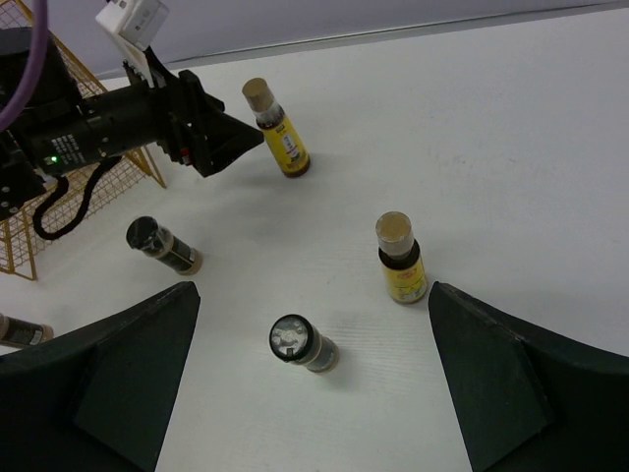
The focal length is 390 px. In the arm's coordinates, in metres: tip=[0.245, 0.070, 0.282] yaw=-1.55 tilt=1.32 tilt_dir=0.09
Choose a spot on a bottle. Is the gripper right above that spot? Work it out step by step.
Bottle: pixel (287, 147)
Where the gripper would land: (391, 372)
Gap right in the picture ≈ -0.099 m
Gap up in the picture ≈ 0.266 m
Picture right, in the arm's axes = (cos(yaw), sin(yaw)) = (cos(-1.55), sin(-1.55)) = (0.021, -1.000)
Picture up, in the arm's axes = (-sin(yaw), cos(yaw)) = (1.000, 0.021)
Move = gap right * picture right + gap up * picture up = -0.099 * (0.021, -1.000) + 0.266 * (1.000, 0.021) = (0.264, 0.105) m
Goal = tip + move = (0.245, 0.070) + (0.264, 0.105) = (0.509, 0.175) m
Length of the move = sqrt(0.264^2 + 0.105^2) = 0.284 m
Lined up (within 0.02 m)? 0.284 >= 0.02, so no
